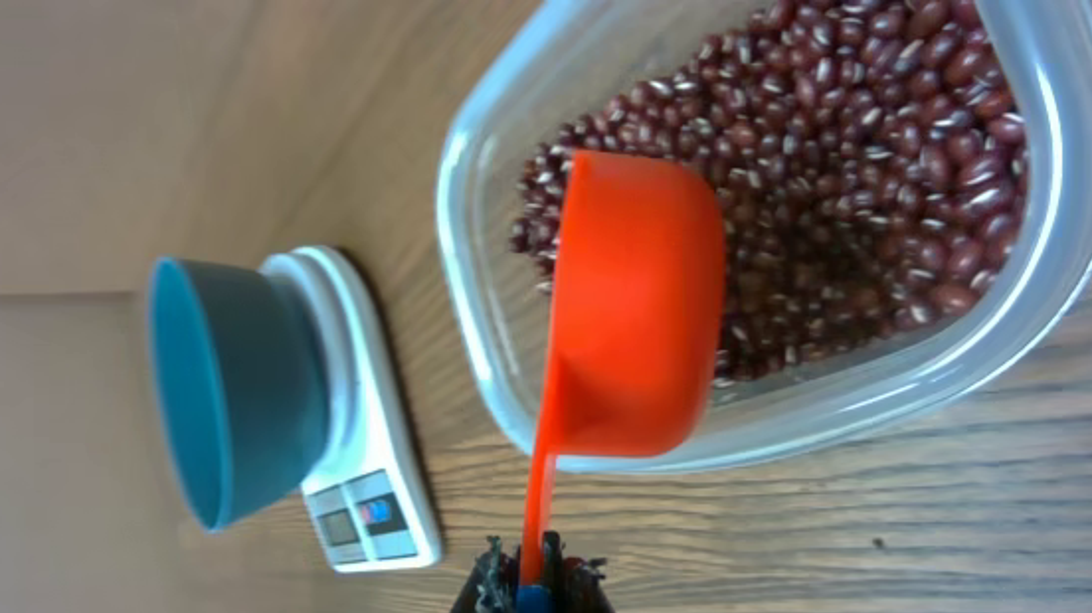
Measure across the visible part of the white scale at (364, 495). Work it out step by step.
Actual span ~ 20.9 cm
Edges: (298, 250), (386, 569)
Apparent span = sqrt((386 - 298)**2 + (569 - 250)**2) = 331 px
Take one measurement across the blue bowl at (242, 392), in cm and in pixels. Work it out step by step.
Actual span ~ 13.7 cm
Edges: (217, 265), (265, 505)
Apparent span = sqrt((265 - 217)**2 + (505 - 265)**2) = 245 px
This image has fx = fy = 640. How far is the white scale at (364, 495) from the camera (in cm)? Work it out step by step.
Depth = focal length * actual span / apparent span = 640 * 20.9 / 331 = 40.4 cm
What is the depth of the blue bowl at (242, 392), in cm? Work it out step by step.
Depth = focal length * actual span / apparent span = 640 * 13.7 / 245 = 35.8 cm
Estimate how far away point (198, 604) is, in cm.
95.5
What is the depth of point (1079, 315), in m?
0.15
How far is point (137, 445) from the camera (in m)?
1.04
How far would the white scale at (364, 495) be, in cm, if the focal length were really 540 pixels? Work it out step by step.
Depth = focal length * actual span / apparent span = 540 * 20.9 / 331 = 34.1 cm
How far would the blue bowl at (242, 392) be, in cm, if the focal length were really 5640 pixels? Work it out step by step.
Depth = focal length * actual span / apparent span = 5640 * 13.7 / 245 = 315.4 cm
